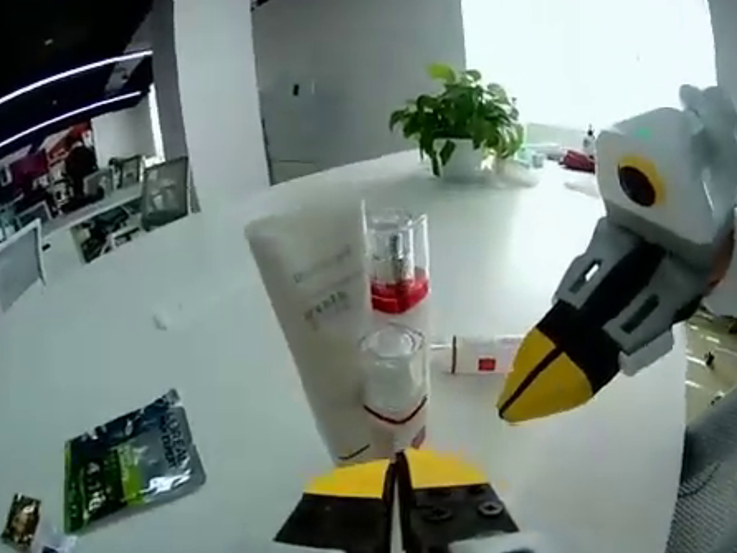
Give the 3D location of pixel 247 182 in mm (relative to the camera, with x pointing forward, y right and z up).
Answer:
(2769, -1037, 805)

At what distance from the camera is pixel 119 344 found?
1.259 feet

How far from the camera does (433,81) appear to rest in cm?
231.3

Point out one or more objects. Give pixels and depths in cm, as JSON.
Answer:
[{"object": "green packet", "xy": [126, 461], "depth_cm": 21.8}, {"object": "small bottle", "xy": [394, 388], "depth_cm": 16.3}, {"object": "white table", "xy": [101, 342], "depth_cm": 39.1}, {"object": "potted plant", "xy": [470, 111], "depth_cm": 85.7}, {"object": "tall white tube", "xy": [321, 334], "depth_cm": 15.6}, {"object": "pump bottle", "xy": [397, 258], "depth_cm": 18.6}]

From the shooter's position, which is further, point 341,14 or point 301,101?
point 301,101

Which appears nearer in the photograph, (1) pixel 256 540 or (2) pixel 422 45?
(1) pixel 256 540

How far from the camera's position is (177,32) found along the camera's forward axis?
1862 millimetres

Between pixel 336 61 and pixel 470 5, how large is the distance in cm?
133.3

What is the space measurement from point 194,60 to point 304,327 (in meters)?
2.886

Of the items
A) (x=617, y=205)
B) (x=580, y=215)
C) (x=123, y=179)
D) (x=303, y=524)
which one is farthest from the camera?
(x=123, y=179)

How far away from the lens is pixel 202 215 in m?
0.928

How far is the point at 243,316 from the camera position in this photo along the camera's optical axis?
1.378 feet

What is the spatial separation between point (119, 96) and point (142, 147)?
3.687 ft

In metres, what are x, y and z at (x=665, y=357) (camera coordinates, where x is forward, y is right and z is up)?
(0.261, 0.313, -0.082)

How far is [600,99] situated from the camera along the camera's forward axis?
165.7 centimetres

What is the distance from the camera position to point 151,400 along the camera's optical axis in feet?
0.956

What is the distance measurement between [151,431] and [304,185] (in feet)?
3.111

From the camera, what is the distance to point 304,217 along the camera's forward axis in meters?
0.141
